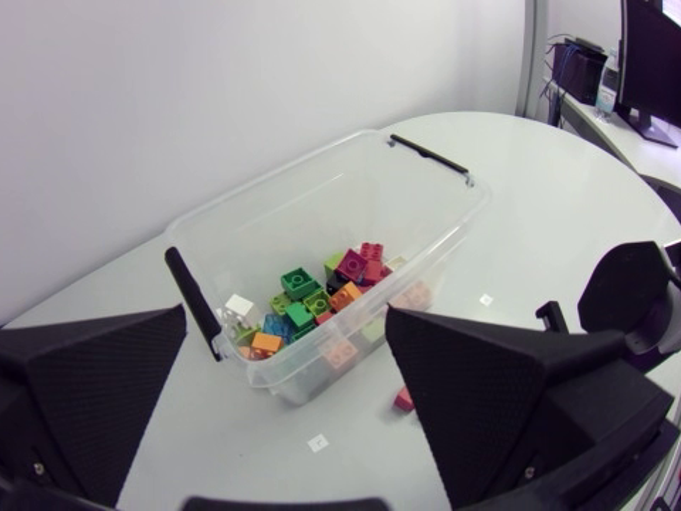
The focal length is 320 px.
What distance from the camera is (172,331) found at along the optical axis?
0.086 metres

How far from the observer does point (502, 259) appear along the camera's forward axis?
0.458m

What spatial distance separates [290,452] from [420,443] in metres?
0.138

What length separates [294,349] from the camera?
0.194m

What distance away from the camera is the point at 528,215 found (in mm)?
522

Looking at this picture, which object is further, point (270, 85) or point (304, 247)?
point (270, 85)

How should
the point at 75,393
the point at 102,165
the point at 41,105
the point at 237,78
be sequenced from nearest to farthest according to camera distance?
the point at 75,393, the point at 41,105, the point at 102,165, the point at 237,78

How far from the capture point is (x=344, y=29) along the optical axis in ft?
1.784

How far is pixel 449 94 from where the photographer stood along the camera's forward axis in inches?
34.85

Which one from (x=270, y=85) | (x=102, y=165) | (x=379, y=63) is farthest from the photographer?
(x=379, y=63)

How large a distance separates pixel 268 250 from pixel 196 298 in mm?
157

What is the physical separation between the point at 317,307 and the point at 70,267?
477 mm

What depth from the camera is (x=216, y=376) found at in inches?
13.94

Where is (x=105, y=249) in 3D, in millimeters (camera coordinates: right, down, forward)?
(-434, -5, 485)

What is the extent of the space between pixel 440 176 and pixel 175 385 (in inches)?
15.70

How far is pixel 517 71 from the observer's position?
1.118m

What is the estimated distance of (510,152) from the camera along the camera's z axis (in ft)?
2.193

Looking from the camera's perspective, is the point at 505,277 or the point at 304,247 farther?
the point at 505,277

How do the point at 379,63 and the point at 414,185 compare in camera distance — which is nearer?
the point at 414,185

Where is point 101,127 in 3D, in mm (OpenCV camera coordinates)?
(-364, -198, 367)

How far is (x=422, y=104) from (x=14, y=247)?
103.1cm

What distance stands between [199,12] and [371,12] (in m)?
0.381

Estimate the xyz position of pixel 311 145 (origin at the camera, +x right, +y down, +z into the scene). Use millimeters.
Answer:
(-59, -239, 671)
